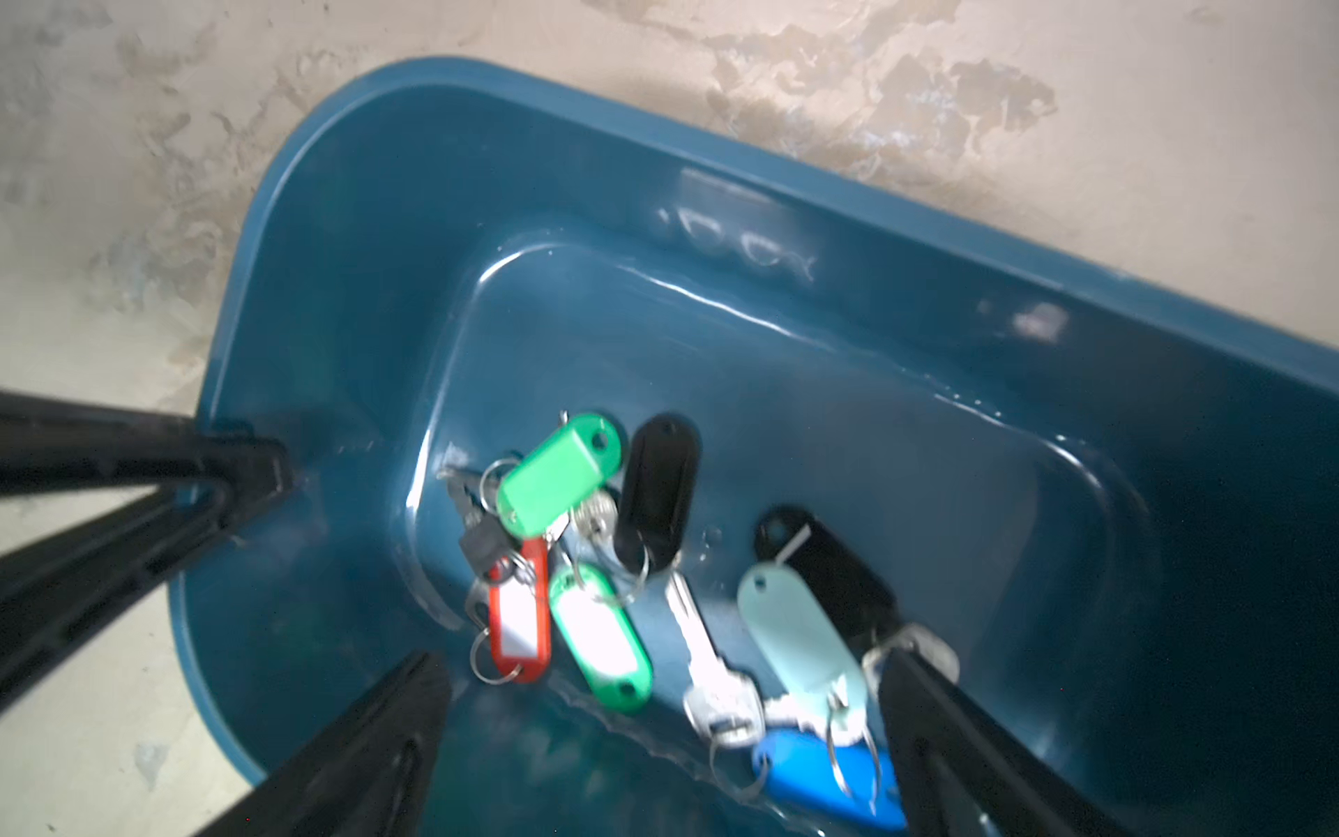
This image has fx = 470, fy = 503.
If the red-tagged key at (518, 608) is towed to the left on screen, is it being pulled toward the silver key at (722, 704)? no
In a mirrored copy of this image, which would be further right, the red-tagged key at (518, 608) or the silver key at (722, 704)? the red-tagged key
